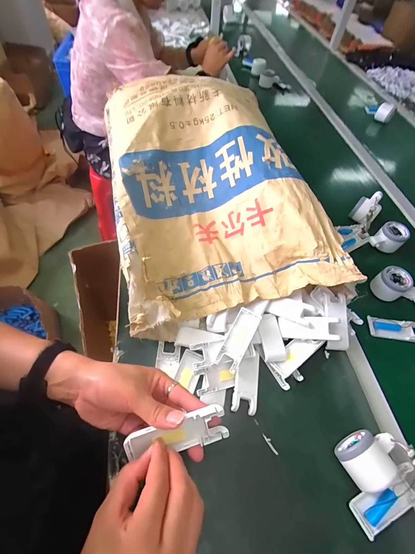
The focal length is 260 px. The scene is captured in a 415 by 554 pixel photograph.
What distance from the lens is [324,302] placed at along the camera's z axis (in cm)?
48.0

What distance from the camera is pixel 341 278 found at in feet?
1.38

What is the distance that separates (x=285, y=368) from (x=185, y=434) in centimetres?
22.1

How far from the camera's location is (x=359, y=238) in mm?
629

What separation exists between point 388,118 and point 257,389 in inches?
48.75

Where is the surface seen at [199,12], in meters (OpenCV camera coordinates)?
(-0.063, -2.136, 2.079)

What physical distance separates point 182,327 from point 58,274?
1.47 metres

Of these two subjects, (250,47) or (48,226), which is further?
(48,226)

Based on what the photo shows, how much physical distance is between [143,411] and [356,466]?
0.30 meters

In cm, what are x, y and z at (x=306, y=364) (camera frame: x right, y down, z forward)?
(17.6, 15.5, 45.6)

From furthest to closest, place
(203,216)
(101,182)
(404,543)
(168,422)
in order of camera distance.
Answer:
(101,182) → (203,216) → (404,543) → (168,422)

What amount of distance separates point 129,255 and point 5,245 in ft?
4.72

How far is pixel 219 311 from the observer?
463 millimetres

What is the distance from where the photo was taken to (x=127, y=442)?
25.5 cm

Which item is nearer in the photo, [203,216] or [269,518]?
[269,518]

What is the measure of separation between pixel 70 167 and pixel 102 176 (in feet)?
2.93

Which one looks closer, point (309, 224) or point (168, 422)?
point (168, 422)

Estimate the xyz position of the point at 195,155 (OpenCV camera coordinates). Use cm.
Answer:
(-2.8, -27.6, 58.4)

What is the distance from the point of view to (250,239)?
50.4 cm

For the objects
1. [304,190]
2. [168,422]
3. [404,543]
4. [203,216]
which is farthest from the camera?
[203,216]

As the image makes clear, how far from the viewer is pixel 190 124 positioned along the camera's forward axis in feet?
1.93

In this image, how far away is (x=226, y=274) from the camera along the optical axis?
497 millimetres

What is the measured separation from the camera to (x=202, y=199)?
0.57m
